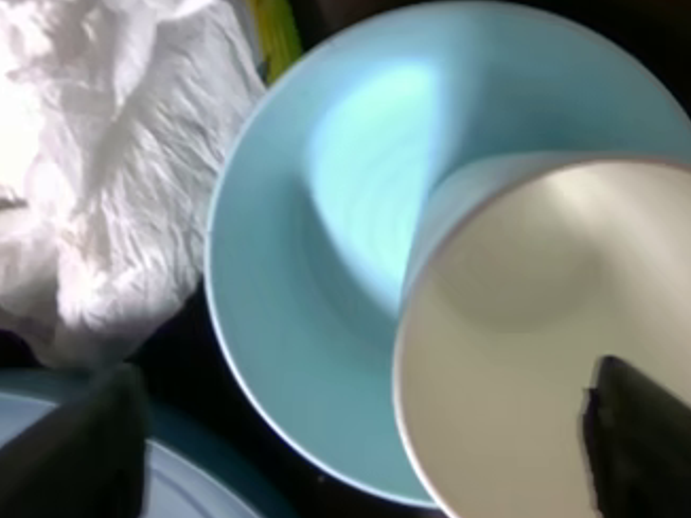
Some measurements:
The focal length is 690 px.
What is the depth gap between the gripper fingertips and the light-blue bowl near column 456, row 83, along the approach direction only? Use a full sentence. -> The approach-axis offset between the TCP and the light-blue bowl near column 456, row 83 is 3.7 inches.
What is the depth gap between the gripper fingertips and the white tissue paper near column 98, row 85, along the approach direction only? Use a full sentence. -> The approach-axis offset between the TCP and the white tissue paper near column 98, row 85 is 2.9 inches.
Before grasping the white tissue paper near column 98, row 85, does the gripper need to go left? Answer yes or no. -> Yes
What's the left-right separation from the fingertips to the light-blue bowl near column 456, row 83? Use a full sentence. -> Relative to the jaws, the side-to-side position of the light-blue bowl near column 456, row 83 is 1.0 inches to the right.
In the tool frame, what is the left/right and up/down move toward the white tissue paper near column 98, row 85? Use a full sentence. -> Aligning the claw with the white tissue paper near column 98, row 85 in the gripper's frame takes 2.2 inches to the left and 1.0 inches up.
